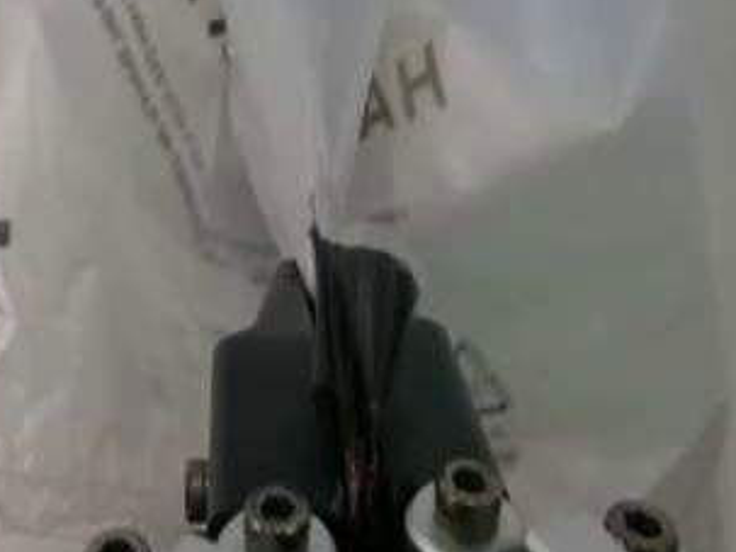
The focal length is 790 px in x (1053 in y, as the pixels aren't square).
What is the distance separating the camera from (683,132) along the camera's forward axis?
1.480ft

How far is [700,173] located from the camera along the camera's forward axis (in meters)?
0.458

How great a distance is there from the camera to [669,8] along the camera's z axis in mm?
436

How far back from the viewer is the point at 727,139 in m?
0.452
